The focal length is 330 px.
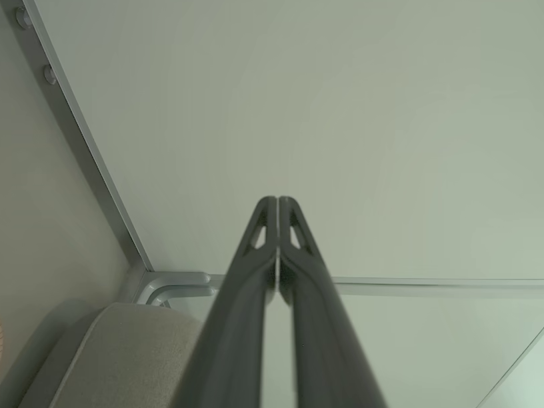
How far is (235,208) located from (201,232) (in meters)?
0.12

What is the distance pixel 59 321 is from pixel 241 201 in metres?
0.45

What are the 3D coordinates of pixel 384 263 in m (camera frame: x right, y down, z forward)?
(0.273, 0.144, 0.796)

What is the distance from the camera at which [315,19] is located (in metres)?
0.47

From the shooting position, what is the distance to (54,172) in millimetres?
637

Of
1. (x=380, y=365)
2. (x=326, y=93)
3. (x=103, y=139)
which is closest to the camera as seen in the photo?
(x=326, y=93)

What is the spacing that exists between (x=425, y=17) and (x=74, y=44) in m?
0.56

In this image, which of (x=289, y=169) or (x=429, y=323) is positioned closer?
(x=289, y=169)

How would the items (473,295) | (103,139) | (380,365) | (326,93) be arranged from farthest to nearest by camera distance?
1. (380,365)
2. (473,295)
3. (103,139)
4. (326,93)

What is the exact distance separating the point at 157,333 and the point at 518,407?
137.2cm

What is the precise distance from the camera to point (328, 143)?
1.971ft

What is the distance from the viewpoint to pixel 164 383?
0.54m

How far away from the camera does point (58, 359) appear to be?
1.940 feet

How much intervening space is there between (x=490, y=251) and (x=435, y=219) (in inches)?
6.73

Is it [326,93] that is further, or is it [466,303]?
[466,303]

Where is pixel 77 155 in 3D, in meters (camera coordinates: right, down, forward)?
(-0.431, -0.109, 0.703)

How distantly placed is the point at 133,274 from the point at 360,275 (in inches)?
24.83

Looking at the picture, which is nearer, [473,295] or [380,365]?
[473,295]

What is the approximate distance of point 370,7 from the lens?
45.0 centimetres

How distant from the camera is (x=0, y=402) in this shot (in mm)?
516

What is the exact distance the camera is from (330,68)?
513 millimetres

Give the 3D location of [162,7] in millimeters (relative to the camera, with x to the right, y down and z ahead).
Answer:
(-167, -300, 475)

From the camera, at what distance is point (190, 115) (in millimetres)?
587
